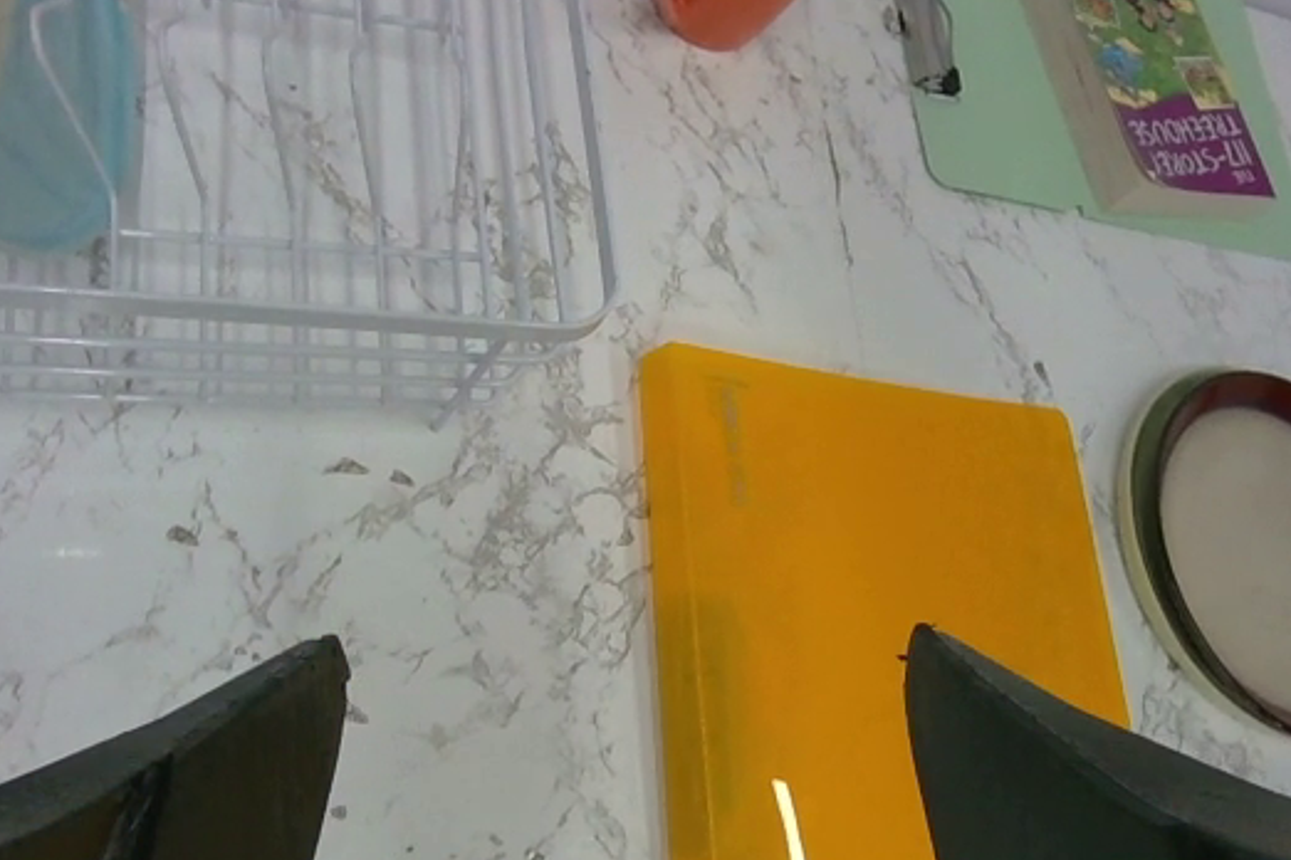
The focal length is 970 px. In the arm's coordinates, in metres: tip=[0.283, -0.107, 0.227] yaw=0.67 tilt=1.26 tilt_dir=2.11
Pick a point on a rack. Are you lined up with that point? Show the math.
Rack: at (357, 216)
Going straight down, the gripper lands at: (415, 794)
Error right in the picture ≈ -0.040 m
Error up in the picture ≈ 0.226 m
Picture right, in the arm's axes = (cos(yaw), sin(yaw)) = (cos(0.67), sin(0.67)) = (0.784, 0.621)
Picture up, in the arm's axes = (-sin(yaw), cos(yaw)) = (-0.621, 0.784)
Move = error right × picture right + error up × picture up = -0.040 × (0.784, 0.621) + 0.226 × (-0.621, 0.784) = (-0.172, 0.152) m
New position = tip + move = (0.283, -0.107) + (-0.172, 0.152) = (0.111, 0.045) m
Length of the move = √((-0.172)² + 0.152²) = 0.230 m
Lined up (within 0.02 m)? 0.230 ≥ 0.02, so no
